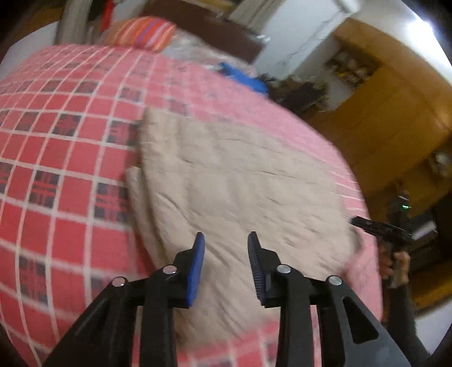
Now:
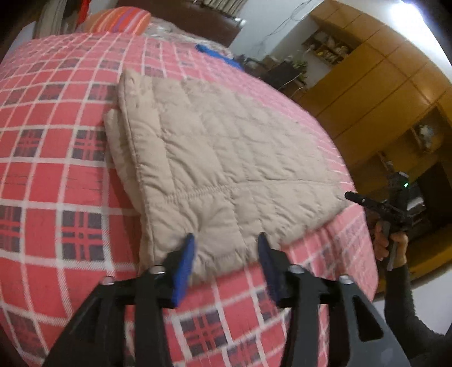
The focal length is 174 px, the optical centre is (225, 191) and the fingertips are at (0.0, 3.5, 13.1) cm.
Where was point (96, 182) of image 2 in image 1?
[122, 249]
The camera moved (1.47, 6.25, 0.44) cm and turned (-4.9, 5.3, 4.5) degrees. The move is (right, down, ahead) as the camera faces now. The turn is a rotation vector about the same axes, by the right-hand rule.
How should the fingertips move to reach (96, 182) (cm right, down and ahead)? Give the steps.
Same point in image 1: (122, 249)
Lens distortion: too large to triangulate
Depth ≈ 13.6 cm
Right of the camera ≈ -12.7 cm
Down from the camera ≈ -0.9 cm
From the fingertips = (right, down, depth) - fingertips = (-12.7, -0.9, 13.6) - (0.0, 3.5, 13.1) = (-12.7, -4.4, 0.5) cm
Between the fingers? no
